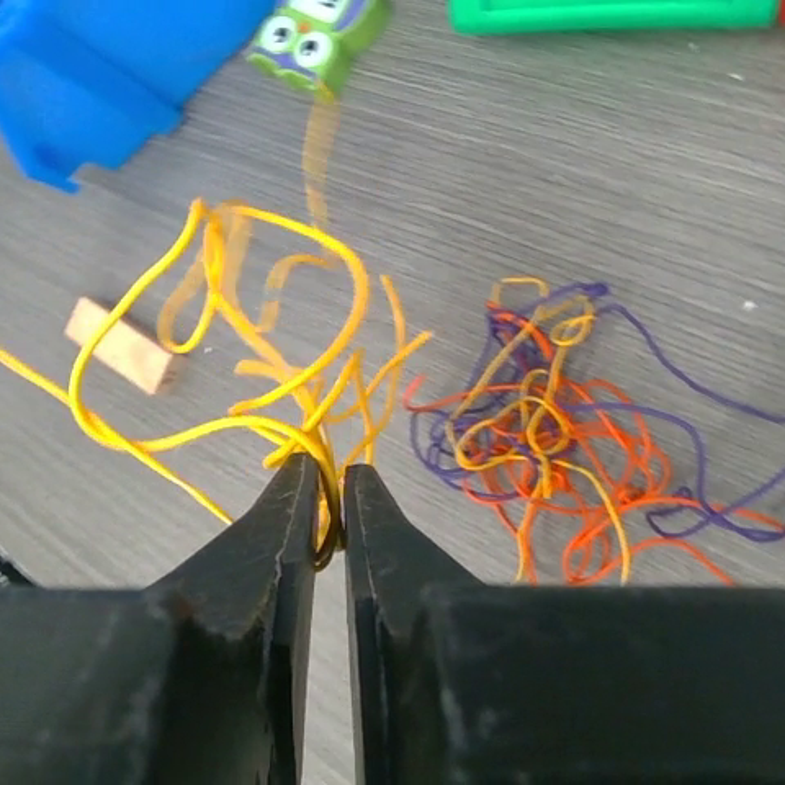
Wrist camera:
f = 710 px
Are the gripper's fingertips right or left of the blue bin @ (x=87, y=69) from this viewpoint?
A: left
B: right
-> B
If the green owl toy @ (x=308, y=41) stays put, which way does the blue bin @ (x=87, y=69) go to reach it, right or left?
A: left
B: right
-> B
In the direction the gripper is pointing, would moving 20 in leave the fingertips short of the blue bin @ (x=87, y=69)?
A: Yes
B: No
-> B
